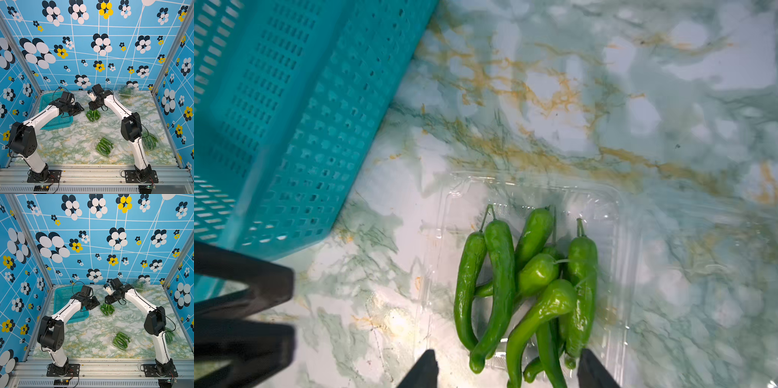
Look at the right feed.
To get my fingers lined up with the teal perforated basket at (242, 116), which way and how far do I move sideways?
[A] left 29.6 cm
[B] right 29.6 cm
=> A
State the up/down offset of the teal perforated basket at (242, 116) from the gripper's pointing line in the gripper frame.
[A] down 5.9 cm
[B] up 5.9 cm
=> B
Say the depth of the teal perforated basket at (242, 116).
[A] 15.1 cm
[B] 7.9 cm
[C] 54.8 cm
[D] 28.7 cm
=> D
